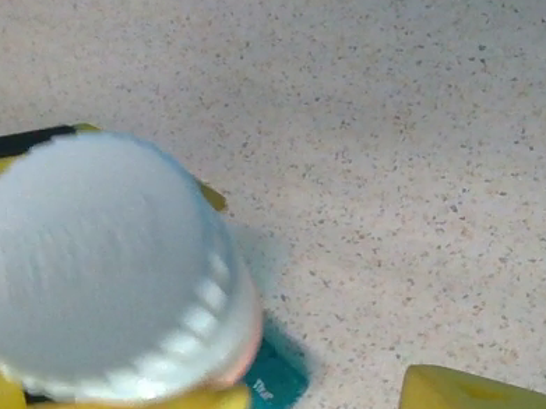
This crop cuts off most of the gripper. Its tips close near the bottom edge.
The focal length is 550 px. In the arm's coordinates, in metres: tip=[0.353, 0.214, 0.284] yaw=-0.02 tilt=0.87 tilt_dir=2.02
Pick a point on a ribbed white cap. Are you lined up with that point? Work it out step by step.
Ribbed white cap: at (97, 270)
Going straight down, the gripper lands at: (211, 394)
Offset right in the image ≈ -0.005 m
Offset up in the image ≈ 0.018 m
Image right, in the arm's axes = (cos(yaw), sin(yaw)) = (cos(-0.02), sin(-0.02)) = (1.000, -0.020)
Image up, in the arm's axes = (-sin(yaw), cos(yaw)) = (0.020, 1.000)
Move = offset right × image right + offset up × image up = -0.005 × (1.000, -0.020) + 0.018 × (0.020, 1.000) = (-0.005, 0.018) m
Goal = tip + move = (0.353, 0.214) + (-0.005, 0.018) = (0.348, 0.232) m
Length of the move = √((-0.005)² + 0.018²) = 0.019 m
Lined up (within 0.02 m)? 0.019 < 0.02, so yes
